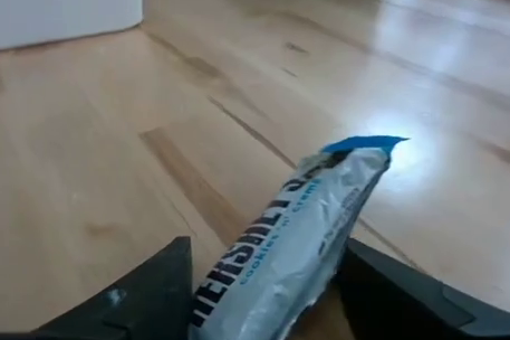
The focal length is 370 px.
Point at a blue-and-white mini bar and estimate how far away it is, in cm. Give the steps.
Location: (299, 260)
Edge pixels: (244, 234), (323, 292)
Apparent span = √((323 − 244)² + (292 − 234)²) = 98 px
Physical span ≈ 2.4 cm
Distance = focal length × physical span / apparent span = 370 × 2.4 / 98 = 9.1 cm
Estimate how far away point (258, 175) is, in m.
0.125
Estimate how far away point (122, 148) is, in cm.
13.2
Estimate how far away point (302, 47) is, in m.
0.206
